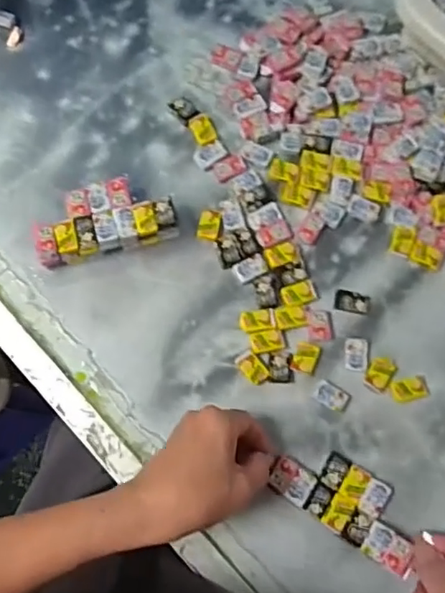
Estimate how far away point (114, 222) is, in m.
0.457
